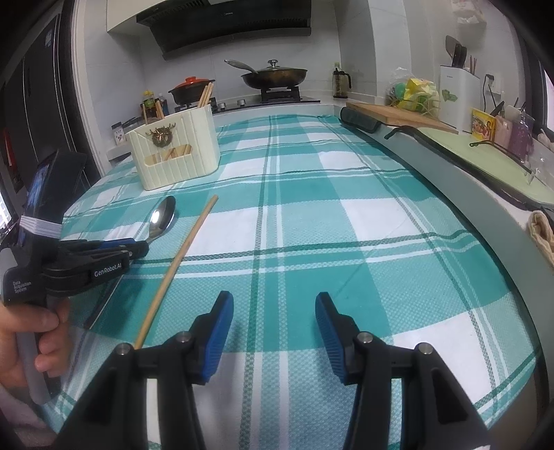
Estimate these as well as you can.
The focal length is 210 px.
Operator: How far are point 303,274 and point 269,299 from each other?
(A) 0.8 in (B) 1.4 in
Robot: (B) 1.4 in
Operator: How far are point 267,91 and point 359,130 from each other?
(A) 24.1 in (B) 6.0 in (C) 12.0 in (D) 3.0 in
Robot: (A) 24.1 in
Operator: How far are point 329,415 and point 351,328 from each other?
(A) 2.3 in (B) 3.3 in
Robot: (A) 2.3 in
Operator: Could you check if point 351,328 is closer to the camera than 6 in?
(A) Yes (B) No
Robot: (A) Yes
